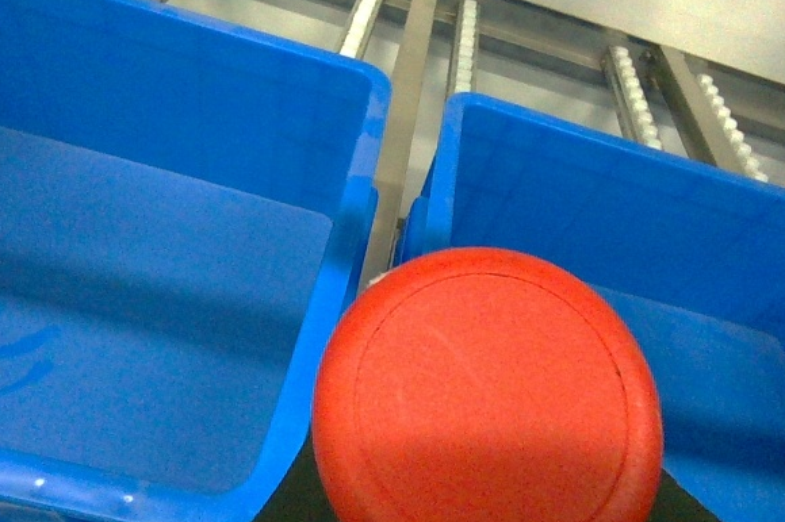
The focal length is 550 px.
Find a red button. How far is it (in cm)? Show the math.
Pixel: (487, 413)
Opposite edges: (316, 403), (657, 403)
Apparent size = 657 − 316 = 341 px
Actual size ≈ 4.1 cm
Distance = focal length × actual size ÷ apparent size = 550 × 4.1 ÷ 341 = 6.6 cm
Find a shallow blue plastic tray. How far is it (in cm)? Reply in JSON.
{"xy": [704, 254], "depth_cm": 48.6}
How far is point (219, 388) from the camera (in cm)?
38.6
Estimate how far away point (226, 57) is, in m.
0.399
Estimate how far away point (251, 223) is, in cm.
47.8
